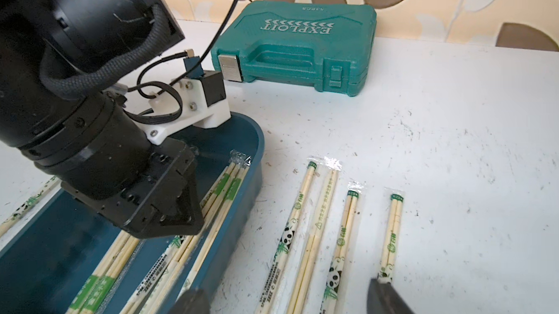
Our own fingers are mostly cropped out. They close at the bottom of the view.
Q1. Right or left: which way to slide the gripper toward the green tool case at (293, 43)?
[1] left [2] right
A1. 2

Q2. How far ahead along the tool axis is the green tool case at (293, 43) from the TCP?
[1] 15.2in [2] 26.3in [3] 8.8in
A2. 1

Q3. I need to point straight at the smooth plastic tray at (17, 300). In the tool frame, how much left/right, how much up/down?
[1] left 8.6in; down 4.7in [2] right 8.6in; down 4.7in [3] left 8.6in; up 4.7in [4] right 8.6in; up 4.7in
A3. 1

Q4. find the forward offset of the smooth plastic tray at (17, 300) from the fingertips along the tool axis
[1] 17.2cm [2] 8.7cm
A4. 2

